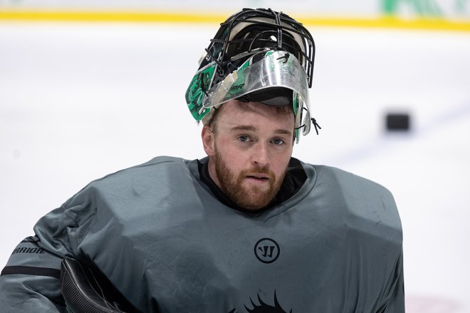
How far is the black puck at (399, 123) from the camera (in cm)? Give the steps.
Opposite edges: (385, 121), (410, 121)
Real span ≈ 7.1 cm
Apparent span = 410 − 385 = 25 px
Focal length ≈ 3340 px
Distance = focal length × real span / apparent span = 3340 × 7.1 / 25 = 948.6 cm
